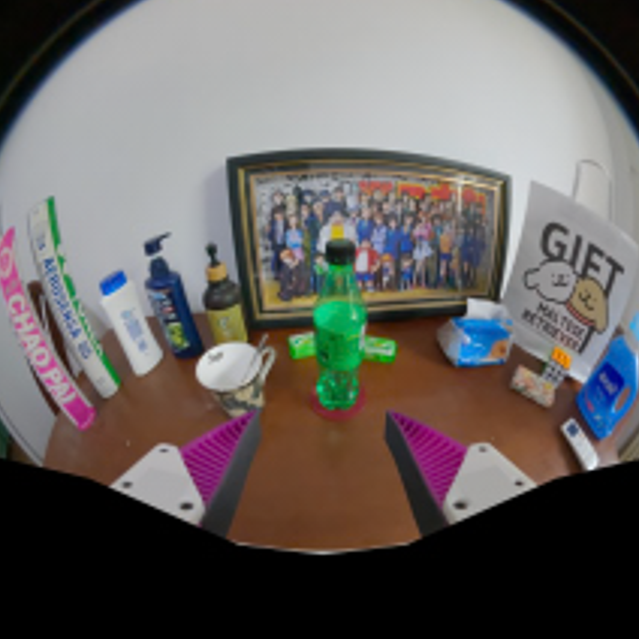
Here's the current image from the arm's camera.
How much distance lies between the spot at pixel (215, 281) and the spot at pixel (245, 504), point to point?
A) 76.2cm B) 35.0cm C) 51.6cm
B) 35.0cm
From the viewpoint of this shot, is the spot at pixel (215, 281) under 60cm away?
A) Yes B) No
A) Yes
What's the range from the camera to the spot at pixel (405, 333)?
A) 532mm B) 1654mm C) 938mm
A) 532mm
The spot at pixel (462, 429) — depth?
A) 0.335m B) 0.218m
A) 0.335m
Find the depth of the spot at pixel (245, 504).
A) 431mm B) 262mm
B) 262mm
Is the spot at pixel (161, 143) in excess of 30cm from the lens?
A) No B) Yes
B) Yes
